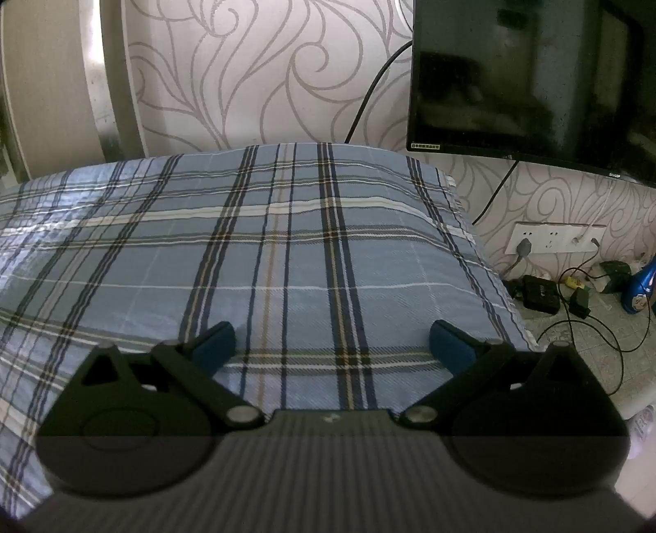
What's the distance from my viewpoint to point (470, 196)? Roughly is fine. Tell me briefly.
It's 53 cm away.

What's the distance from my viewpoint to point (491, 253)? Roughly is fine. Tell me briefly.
It's 62 cm away.

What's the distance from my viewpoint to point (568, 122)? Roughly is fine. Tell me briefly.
It's 35 cm away.

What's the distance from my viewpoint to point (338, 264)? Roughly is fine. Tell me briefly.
It's 19 cm away.

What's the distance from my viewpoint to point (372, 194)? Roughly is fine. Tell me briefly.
It's 26 cm away.

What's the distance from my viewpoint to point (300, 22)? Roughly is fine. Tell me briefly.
It's 35 cm away.

